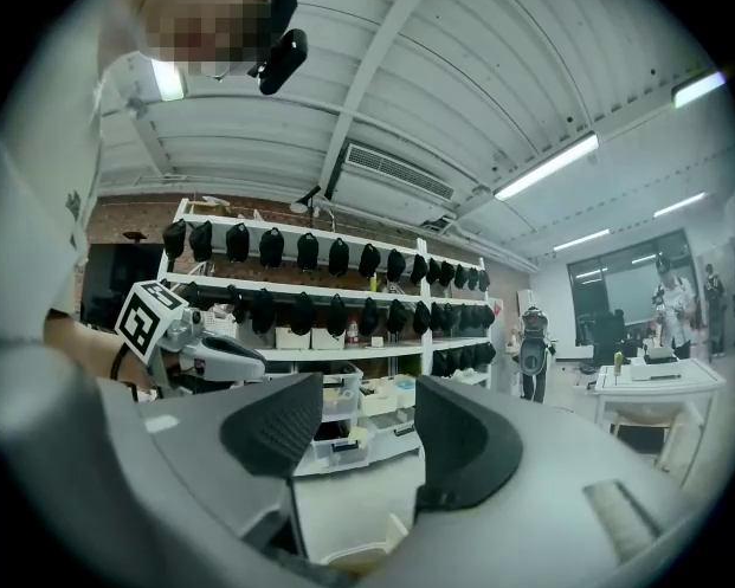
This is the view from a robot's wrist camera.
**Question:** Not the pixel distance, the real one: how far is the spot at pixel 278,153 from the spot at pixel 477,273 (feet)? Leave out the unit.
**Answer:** 8.2

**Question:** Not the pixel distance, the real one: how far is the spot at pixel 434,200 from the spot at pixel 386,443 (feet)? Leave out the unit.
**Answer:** 7.9

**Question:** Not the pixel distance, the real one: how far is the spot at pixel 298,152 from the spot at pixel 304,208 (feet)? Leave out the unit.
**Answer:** 2.5

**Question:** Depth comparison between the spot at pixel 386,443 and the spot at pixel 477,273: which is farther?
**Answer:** spot at pixel 477,273

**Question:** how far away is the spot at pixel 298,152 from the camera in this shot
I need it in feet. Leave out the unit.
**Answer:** 4.8

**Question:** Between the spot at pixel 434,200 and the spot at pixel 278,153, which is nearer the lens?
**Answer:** spot at pixel 278,153

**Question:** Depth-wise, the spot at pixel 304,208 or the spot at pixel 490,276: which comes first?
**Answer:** spot at pixel 304,208

